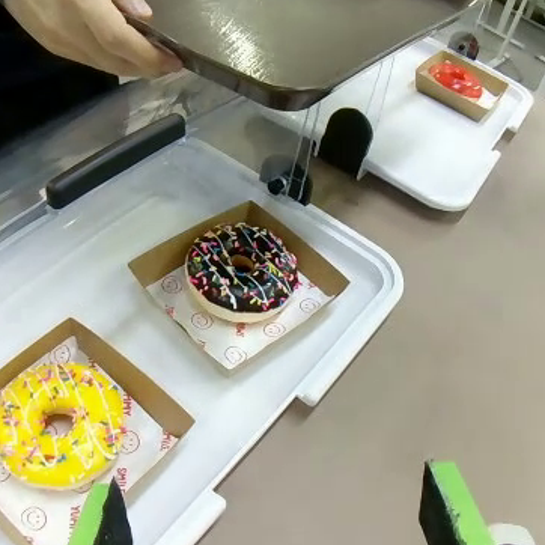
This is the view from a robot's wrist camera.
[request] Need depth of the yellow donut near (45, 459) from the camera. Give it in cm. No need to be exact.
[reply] 33 cm, roughly.
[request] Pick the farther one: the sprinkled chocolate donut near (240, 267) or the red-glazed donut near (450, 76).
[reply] Looks like the red-glazed donut.
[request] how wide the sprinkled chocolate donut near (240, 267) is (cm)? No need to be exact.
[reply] My estimate is 9 cm.
